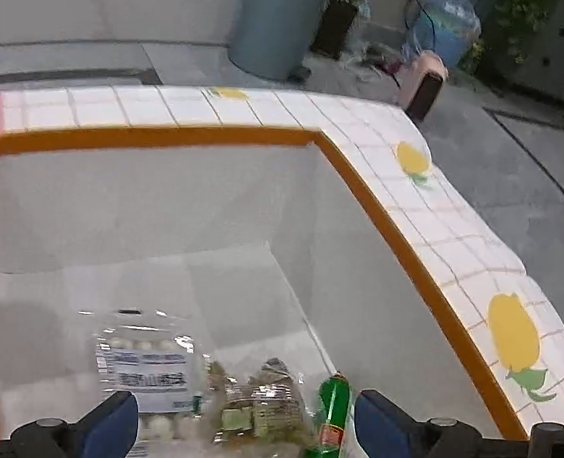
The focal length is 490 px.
<question>Who's closer to the camera, pixel (359, 81) or pixel (517, 398)?</question>
<answer>Pixel (517, 398).</answer>
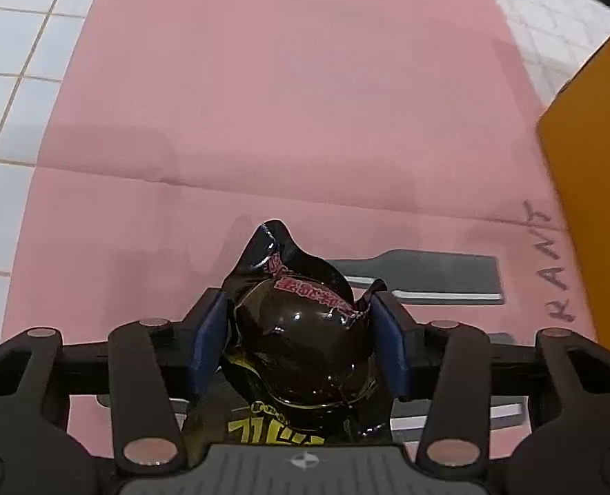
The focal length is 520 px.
<question>Who's closer to the camera, pixel (272, 258) or pixel (281, 45)?</question>
<answer>Pixel (272, 258).</answer>
